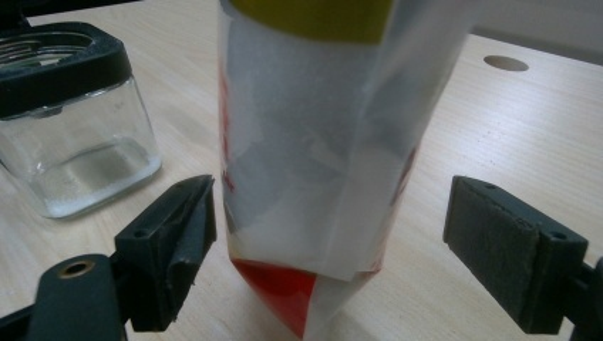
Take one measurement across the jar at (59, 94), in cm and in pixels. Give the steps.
Physical span ≈ 10.3 cm
Endpoints: (37, 26), (95, 203)
Span in the image = √((95 - 37)² + (203 - 26)²) = 186 px
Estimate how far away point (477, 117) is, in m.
0.279
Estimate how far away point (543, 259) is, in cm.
6.5
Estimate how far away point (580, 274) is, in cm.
6.5
